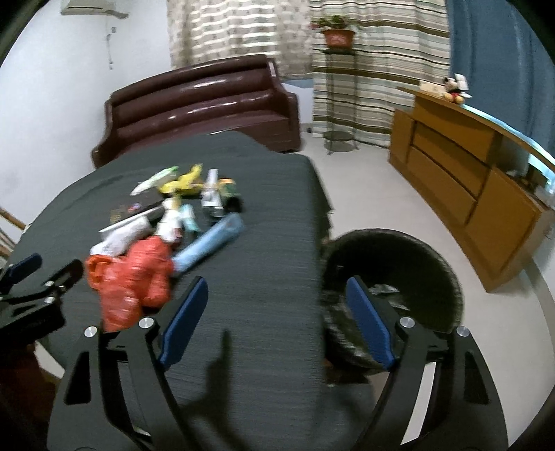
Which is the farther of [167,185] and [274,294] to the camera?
[167,185]

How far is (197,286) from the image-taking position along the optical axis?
0.098m

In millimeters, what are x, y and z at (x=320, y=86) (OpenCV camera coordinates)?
(421, -1380, 1782)

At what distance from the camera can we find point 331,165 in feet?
5.207

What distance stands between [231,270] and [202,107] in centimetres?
204.0

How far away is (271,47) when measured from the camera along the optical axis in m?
1.626

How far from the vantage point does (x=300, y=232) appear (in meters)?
0.209

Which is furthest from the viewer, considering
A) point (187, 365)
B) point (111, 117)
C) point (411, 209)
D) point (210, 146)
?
point (111, 117)

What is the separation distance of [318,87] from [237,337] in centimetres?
226.0

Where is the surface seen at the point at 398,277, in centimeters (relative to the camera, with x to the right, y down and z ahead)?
(22.5, 9.8, 34.9)

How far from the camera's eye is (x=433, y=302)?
0.273m

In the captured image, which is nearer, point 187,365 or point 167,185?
point 187,365

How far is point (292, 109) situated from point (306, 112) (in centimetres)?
61.8

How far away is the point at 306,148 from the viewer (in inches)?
73.90

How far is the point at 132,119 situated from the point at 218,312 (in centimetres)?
228.4

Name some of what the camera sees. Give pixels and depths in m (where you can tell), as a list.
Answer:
- plant stand [338, 87]: 1.624 m
- wooden sideboard [468, 173]
- crumpled red plastic bag [139, 278]: 0.144 m
- light-blue tube [212, 246]: 0.199 m
- black-lined bin [399, 236]: 0.328 m

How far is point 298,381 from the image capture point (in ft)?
0.360

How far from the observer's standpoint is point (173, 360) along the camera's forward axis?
6.1 cm
